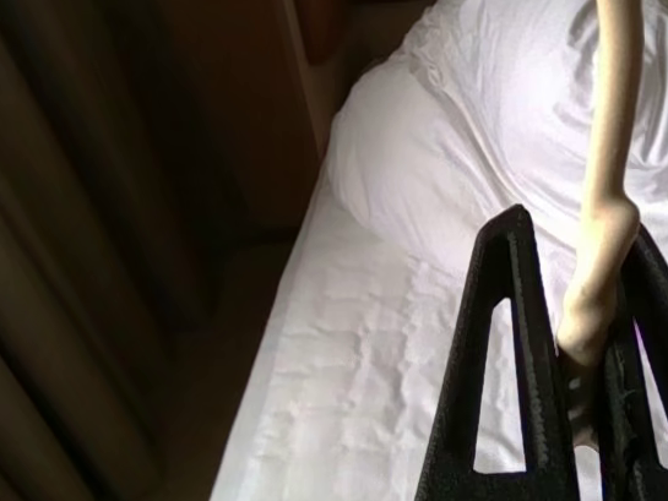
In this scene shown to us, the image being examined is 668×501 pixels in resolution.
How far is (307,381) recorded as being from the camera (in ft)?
3.542

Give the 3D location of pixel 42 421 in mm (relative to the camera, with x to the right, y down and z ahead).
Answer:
(-539, 326, 1612)

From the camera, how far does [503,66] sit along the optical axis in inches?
39.45

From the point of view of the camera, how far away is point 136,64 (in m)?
2.027

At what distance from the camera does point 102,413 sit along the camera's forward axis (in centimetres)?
167.0

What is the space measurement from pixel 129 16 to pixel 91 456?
1003 mm

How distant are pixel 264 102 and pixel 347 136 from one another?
58.9cm

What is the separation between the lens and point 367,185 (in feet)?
4.138

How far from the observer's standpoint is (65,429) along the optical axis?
5.445 ft

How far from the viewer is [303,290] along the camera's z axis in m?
1.236

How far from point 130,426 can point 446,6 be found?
1062 mm

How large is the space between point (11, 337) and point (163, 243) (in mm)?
447

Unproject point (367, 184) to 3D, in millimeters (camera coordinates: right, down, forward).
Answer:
(55, -103, 1261)

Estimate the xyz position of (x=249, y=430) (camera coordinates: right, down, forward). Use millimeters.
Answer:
(-105, 234, 1056)

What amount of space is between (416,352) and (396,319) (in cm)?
7.7

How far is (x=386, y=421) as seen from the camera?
98.6 cm

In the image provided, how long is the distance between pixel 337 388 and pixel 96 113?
3.494ft

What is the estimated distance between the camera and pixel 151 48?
1989 mm
